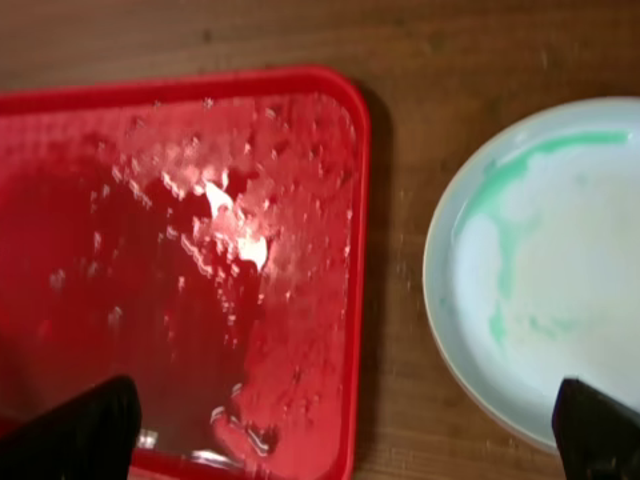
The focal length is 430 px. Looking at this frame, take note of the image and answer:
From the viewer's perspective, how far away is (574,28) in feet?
0.80

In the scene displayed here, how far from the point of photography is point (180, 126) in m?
0.34

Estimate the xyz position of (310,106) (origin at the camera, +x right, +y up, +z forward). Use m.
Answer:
(-0.007, 0.093, 0.300)

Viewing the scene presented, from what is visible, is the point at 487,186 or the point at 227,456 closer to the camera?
the point at 487,186

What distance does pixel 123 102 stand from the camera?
35.5 centimetres

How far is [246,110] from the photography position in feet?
1.04

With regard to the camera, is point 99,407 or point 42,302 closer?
point 99,407

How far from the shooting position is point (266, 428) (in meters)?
0.30

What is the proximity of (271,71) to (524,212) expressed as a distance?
190 millimetres

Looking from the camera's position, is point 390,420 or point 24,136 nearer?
point 390,420

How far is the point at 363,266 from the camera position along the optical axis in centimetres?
27.5

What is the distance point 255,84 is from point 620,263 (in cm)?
25.7

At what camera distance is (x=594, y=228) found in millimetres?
232

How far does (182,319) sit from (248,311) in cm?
5.7

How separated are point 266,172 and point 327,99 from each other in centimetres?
6.7

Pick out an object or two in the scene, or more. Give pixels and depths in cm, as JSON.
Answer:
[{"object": "pale turquoise plate", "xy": [618, 267], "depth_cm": 22.8}, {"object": "red tray", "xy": [152, 254], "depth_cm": 34.4}]

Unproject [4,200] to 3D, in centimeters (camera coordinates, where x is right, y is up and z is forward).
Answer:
(-28.4, 3.6, 40.6)

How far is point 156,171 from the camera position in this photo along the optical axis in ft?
1.13
